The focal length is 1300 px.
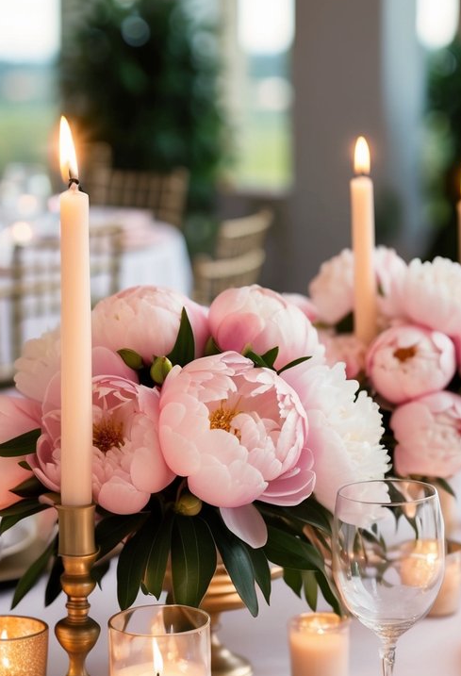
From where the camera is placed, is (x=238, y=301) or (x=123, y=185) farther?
(x=123, y=185)

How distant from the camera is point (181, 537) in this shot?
1042mm

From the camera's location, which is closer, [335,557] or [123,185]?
[335,557]

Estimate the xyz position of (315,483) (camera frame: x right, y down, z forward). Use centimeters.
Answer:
(7, 12, 107)

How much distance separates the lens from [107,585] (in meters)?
1.42

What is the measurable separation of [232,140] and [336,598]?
672 centimetres

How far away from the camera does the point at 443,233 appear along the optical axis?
6601 mm

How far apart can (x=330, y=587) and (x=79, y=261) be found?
0.37m

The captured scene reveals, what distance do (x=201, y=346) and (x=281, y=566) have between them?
203 millimetres

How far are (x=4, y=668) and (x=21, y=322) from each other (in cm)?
223

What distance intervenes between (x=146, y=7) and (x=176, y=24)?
0.63ft

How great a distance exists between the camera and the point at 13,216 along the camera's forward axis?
4376 millimetres

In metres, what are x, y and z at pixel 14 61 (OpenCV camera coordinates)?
(-1.29, -1.64, 7.71)

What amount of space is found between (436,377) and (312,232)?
5976 millimetres

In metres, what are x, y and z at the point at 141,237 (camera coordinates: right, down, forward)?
(-0.30, -0.34, 4.39)

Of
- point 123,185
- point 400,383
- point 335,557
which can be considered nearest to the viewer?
point 335,557

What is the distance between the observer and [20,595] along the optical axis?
106cm

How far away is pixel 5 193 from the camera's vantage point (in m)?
4.50

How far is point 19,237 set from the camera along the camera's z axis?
4269 millimetres

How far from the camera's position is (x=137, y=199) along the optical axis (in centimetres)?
619

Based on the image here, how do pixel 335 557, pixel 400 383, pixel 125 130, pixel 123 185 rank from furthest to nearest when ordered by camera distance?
pixel 125 130 > pixel 123 185 > pixel 400 383 > pixel 335 557

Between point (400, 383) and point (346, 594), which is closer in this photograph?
point (346, 594)

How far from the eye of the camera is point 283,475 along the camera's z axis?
3.44ft
